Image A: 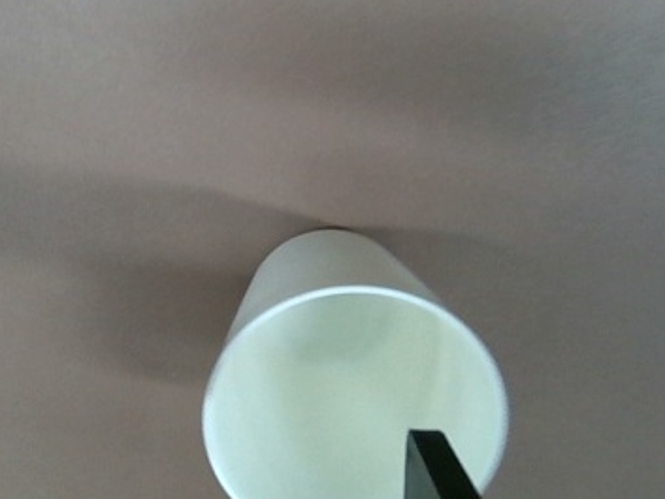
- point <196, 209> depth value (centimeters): 25.2
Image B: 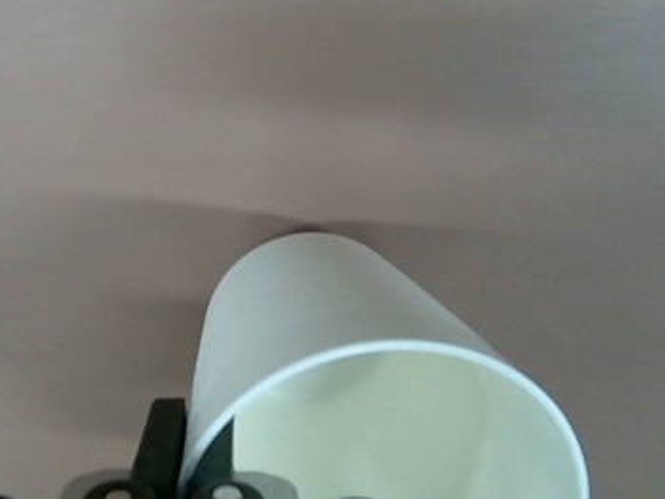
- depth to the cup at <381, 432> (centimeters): 19.4
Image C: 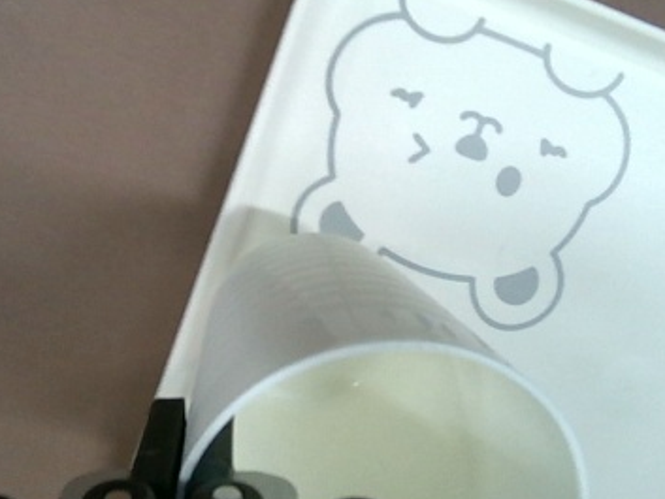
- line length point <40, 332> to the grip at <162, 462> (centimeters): 10.2
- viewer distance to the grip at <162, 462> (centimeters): 13.4
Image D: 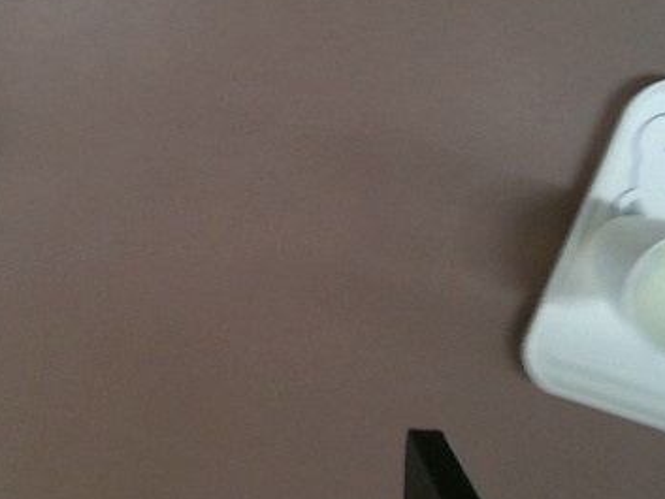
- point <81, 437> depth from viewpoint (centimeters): 51.9
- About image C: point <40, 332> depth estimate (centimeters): 21.6
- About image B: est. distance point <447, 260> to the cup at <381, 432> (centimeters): 5.8
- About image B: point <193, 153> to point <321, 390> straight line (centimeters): 7.7
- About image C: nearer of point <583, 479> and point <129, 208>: point <583, 479>
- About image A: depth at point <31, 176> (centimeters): 24.3
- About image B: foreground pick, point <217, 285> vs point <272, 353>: point <272, 353>
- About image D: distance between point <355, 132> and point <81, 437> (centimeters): 29.1
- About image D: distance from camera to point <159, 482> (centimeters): 53.3
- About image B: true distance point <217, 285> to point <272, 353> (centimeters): 9.5
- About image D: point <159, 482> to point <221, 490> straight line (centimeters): 4.6
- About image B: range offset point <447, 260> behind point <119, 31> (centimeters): 3.3
